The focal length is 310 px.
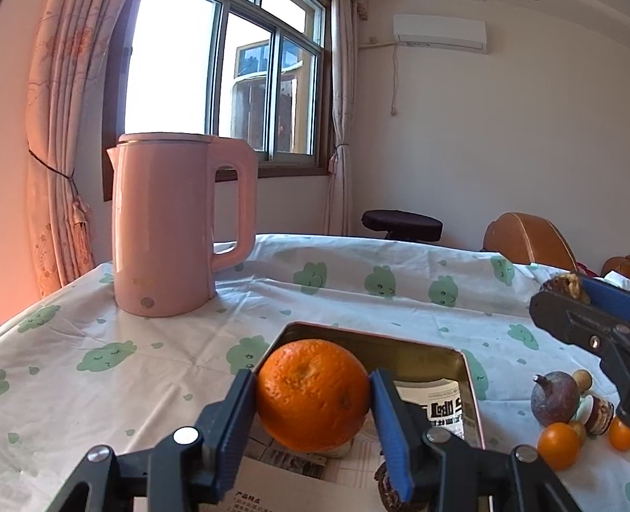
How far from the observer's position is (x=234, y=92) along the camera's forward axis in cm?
146.9

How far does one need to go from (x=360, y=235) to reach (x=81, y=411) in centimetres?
244.6

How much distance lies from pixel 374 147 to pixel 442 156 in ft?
1.893

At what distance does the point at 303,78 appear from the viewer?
2.091m

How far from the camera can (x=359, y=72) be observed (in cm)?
235.0

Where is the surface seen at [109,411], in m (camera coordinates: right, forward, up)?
(-0.162, 0.176, -0.114)

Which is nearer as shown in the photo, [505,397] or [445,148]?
[505,397]

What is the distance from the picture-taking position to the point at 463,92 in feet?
6.698

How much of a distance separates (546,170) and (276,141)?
2082mm

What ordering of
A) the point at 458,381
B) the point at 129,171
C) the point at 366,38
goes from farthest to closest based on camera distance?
1. the point at 366,38
2. the point at 129,171
3. the point at 458,381

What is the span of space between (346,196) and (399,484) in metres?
2.396

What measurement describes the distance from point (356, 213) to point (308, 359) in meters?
2.597

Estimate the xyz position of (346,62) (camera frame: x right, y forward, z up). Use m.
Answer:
(0.241, 2.024, 1.516)

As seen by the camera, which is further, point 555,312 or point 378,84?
point 378,84

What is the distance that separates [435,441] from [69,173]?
954 millimetres

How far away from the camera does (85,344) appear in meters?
0.248

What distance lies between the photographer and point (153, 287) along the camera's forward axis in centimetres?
31.7

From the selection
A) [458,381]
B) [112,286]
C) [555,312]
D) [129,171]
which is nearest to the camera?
[555,312]

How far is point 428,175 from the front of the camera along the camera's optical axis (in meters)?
2.350

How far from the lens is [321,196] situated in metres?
2.366

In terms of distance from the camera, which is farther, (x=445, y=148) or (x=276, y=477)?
(x=445, y=148)

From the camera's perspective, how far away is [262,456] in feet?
0.531

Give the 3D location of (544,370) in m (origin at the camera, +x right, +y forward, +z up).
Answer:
(0.258, 0.252, -0.116)
